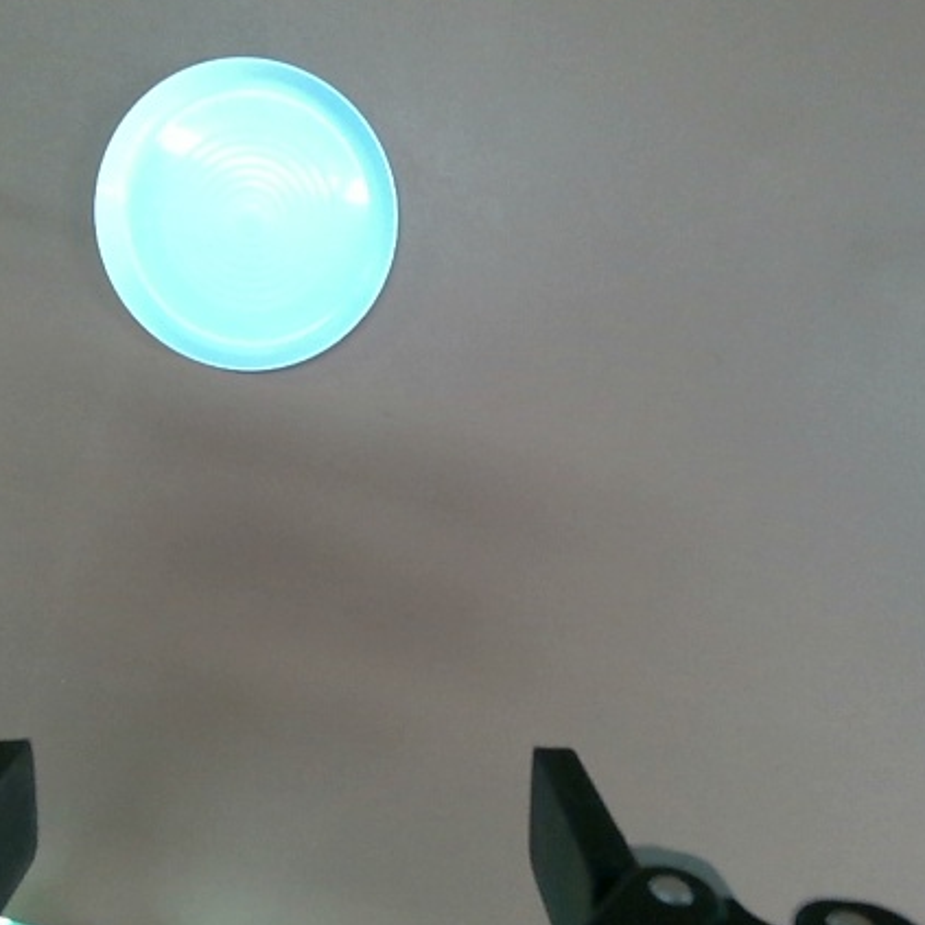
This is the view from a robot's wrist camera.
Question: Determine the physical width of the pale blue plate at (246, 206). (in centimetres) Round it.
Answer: Around 19 cm

